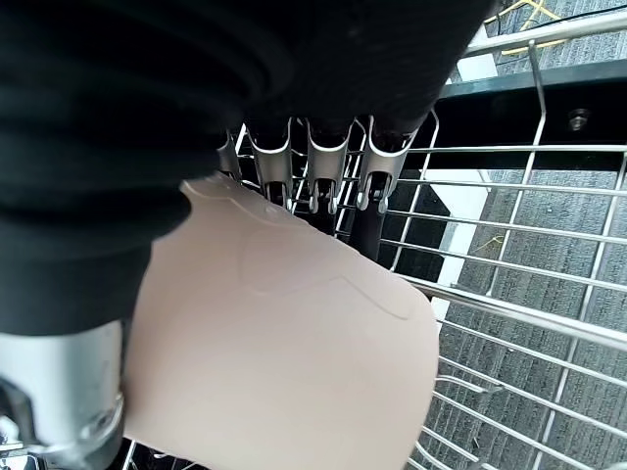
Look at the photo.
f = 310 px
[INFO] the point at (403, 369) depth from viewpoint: 4.1 inches
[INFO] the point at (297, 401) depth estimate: 3.5 inches
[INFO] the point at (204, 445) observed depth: 3.3 inches
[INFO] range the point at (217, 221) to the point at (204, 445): 2.4 inches
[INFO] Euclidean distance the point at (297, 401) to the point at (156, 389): 1.5 inches
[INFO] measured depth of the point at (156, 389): 3.1 inches
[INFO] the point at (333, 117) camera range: 3.0 inches
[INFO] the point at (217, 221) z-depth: 3.5 inches
